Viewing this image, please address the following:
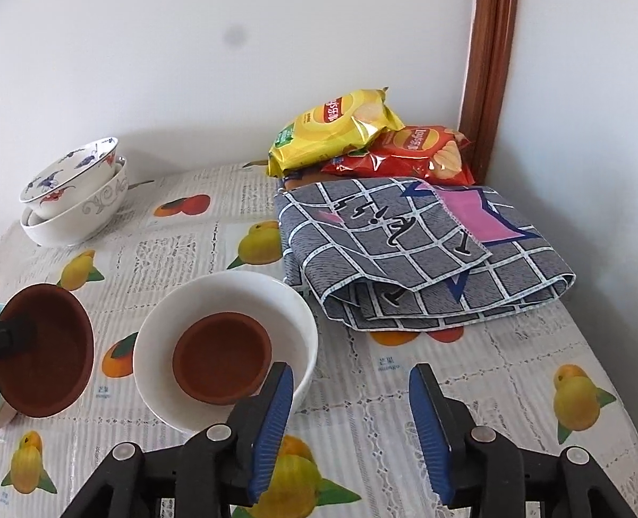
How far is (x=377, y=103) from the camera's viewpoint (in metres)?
0.378

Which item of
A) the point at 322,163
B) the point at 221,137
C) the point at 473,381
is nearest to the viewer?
the point at 473,381

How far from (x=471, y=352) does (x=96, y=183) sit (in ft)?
1.588

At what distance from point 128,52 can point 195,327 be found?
0.473m

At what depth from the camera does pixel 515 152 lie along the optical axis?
0.471m

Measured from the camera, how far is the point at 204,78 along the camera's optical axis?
1.449 ft

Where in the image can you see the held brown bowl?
[48,357]

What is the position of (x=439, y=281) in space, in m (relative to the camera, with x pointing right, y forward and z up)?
(0.105, 0.273, -0.019)

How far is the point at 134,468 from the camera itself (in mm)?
57

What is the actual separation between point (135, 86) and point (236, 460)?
1.844 ft

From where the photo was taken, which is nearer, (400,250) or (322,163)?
(400,250)

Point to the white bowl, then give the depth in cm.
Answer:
[303,325], 20.9 cm

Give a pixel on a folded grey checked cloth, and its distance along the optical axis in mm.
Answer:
(425, 256), 290 mm

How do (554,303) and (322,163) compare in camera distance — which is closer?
(554,303)

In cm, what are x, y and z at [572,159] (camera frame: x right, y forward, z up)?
(35.1, 34.7, 15.3)

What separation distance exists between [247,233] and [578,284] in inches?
17.99

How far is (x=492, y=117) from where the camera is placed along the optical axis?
495 millimetres

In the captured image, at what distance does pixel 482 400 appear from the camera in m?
0.207

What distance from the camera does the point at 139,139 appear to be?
1.561 feet

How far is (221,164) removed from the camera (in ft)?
1.750
